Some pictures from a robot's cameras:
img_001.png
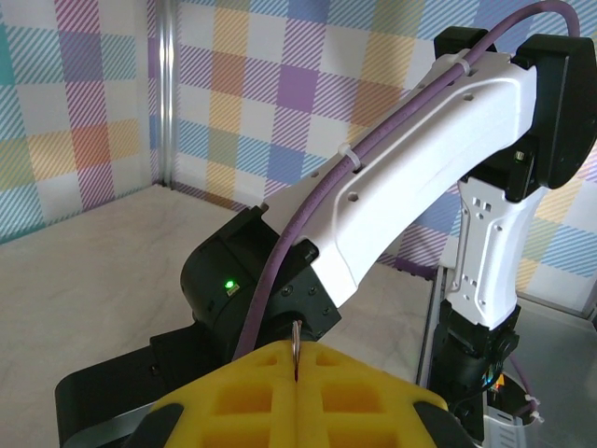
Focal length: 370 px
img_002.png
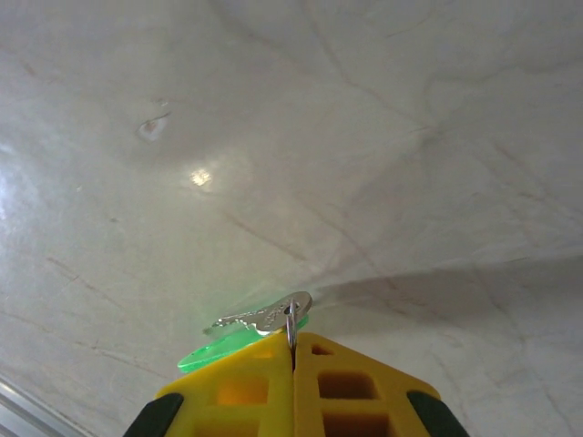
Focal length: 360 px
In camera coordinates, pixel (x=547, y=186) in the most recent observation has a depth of 8 centimetres.
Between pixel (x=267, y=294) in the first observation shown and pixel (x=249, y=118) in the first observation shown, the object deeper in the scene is pixel (x=249, y=118) in the first observation shown.
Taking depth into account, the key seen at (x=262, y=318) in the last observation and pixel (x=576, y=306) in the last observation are 9 centimetres apart.
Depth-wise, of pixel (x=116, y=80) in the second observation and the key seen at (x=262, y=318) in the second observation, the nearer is pixel (x=116, y=80) in the second observation.
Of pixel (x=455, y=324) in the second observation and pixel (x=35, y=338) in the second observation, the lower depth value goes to pixel (x=455, y=324) in the second observation.
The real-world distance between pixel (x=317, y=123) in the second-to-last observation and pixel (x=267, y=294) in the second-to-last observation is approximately 69 centimetres.
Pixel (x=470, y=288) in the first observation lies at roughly 40 centimetres from the camera.
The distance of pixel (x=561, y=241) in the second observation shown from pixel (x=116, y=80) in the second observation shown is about 12 centimetres.
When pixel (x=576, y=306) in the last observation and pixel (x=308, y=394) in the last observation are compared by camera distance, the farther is pixel (x=576, y=306) in the last observation.
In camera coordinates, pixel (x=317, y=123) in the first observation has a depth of 81 centimetres.
